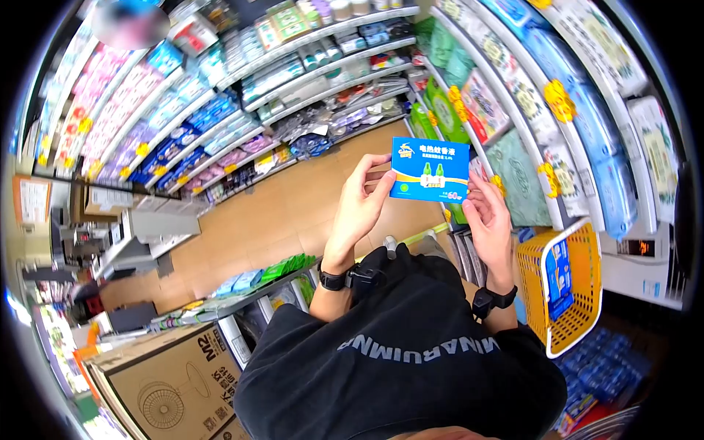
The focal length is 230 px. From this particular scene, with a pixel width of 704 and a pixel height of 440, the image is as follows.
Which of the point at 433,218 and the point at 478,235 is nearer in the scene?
the point at 478,235

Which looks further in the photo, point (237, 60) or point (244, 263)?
point (244, 263)

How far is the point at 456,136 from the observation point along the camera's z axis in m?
0.961

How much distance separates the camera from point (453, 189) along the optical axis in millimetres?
333

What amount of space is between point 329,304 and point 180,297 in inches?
93.46

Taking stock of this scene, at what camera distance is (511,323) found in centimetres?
32.9

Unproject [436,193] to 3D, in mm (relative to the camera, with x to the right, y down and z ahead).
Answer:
(140, -40, 337)

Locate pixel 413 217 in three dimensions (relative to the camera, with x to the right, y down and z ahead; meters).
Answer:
(0.449, -0.014, 1.517)

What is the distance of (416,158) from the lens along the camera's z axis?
0.334m

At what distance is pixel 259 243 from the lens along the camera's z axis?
1726 millimetres

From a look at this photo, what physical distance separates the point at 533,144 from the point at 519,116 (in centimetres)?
9.0

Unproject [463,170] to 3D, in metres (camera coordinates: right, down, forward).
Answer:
(0.185, -0.077, 0.323)

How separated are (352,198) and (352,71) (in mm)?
939

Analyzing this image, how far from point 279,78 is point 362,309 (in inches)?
37.35

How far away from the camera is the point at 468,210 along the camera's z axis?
316mm

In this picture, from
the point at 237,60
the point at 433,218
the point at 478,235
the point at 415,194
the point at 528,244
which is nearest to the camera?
the point at 478,235

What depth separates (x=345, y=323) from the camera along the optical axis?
348 millimetres

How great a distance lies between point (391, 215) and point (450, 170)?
119.6 centimetres

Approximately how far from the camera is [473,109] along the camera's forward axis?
27.99 inches

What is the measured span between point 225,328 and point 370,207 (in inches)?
15.79

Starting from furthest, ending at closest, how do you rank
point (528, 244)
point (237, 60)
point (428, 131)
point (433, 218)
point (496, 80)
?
1. point (433, 218)
2. point (428, 131)
3. point (237, 60)
4. point (528, 244)
5. point (496, 80)

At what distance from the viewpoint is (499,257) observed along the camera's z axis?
28.5 cm

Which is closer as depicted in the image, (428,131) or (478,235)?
(478,235)
